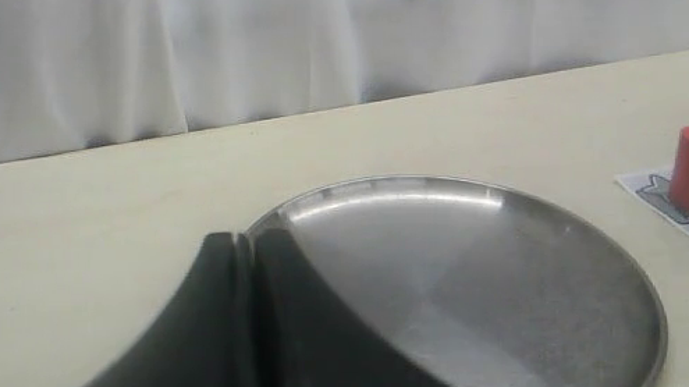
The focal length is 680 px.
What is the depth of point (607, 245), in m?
0.445
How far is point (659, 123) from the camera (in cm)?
63.1
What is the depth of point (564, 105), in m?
0.682
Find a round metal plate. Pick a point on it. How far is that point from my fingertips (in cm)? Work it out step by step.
Where the fingertips would meet: at (256, 311), depth ≈ 12.0 cm
Round metal plate: at (486, 281), depth ≈ 43.3 cm
Ahead = object depth − fingertip depth = 43.3 − 12.0 = 31.3 cm
Right of the fingertips ≈ 14.9 cm
Down from the fingertips ≈ 6.4 cm
Straight-line distance = √(ahead² + right² + down²) = √(31.3² + 14.9² + 6.4²) = 35.3 cm
